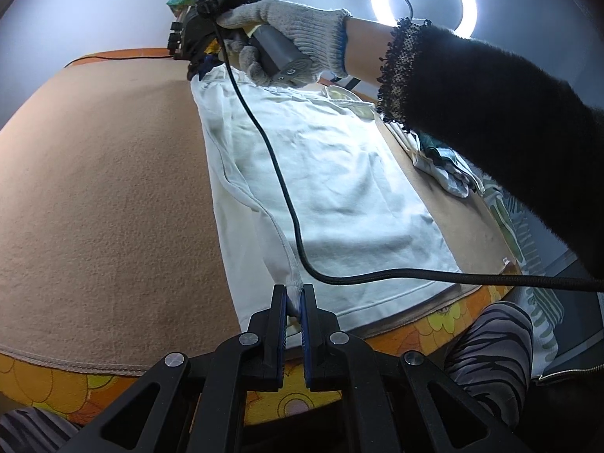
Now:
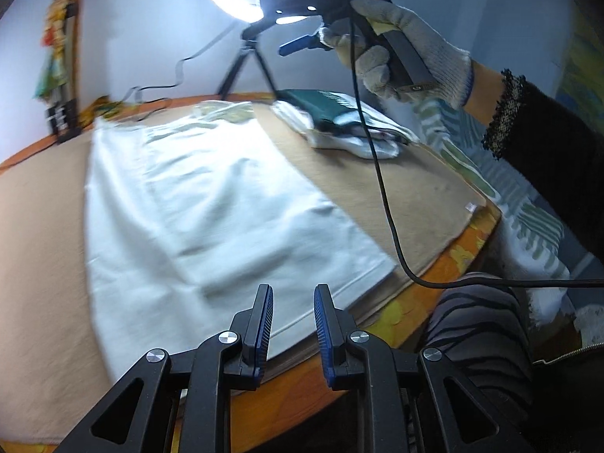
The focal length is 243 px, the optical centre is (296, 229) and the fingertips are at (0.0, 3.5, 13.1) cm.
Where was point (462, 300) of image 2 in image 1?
[501, 314]
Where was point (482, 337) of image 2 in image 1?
[508, 343]
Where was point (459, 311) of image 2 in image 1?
[497, 321]
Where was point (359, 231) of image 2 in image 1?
[445, 245]
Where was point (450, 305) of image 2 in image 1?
[491, 315]
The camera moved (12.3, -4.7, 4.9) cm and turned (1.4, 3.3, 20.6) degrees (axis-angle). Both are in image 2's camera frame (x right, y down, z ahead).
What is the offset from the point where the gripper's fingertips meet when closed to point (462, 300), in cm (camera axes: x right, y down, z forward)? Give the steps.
Same point in image 1: (501, 314)
Lens distortion: too large to triangulate
Depth ≈ 18.3 cm
Right of the camera ≈ 15.8 cm
Down from the camera ≈ 6.7 cm
Offset = (right, down, depth) − fingertips = (15.8, 6.7, 18.3) − (0.0, 3.5, 13.1) = (15.8, 3.2, 5.2) cm
Between the fingers? no
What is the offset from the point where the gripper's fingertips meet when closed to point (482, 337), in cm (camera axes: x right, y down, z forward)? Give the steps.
Same point in image 1: (508, 343)
Lens distortion: too large to triangulate
Depth ≈ 14.5 cm
Right of the camera ≈ 15.9 cm
Down from the camera ≈ 9.2 cm
Offset = (right, down, depth) − fingertips = (15.9, 9.2, 14.5) − (0.0, 3.5, 13.1) = (15.9, 5.7, 1.4) cm
Between the fingers? no
